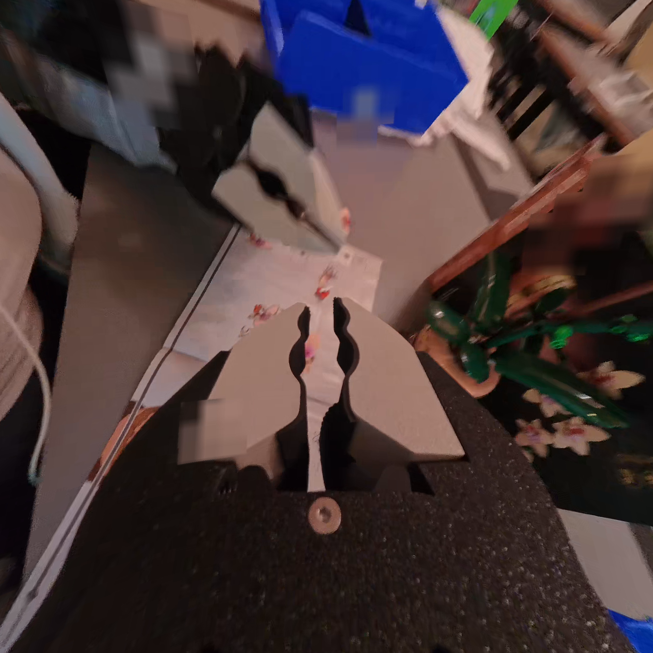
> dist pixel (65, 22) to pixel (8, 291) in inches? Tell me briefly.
It's about 6.2 inches.
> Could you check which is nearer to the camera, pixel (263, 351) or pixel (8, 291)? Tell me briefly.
Pixel (263, 351) is nearer the lens.
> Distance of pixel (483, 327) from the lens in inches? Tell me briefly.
That's 9.5 inches.
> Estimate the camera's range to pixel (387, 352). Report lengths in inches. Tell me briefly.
Estimated at 3.7 inches.
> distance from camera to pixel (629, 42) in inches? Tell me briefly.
About 65.3 inches from the camera.
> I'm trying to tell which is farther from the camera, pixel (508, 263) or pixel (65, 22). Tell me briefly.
Pixel (508, 263) is the more distant one.
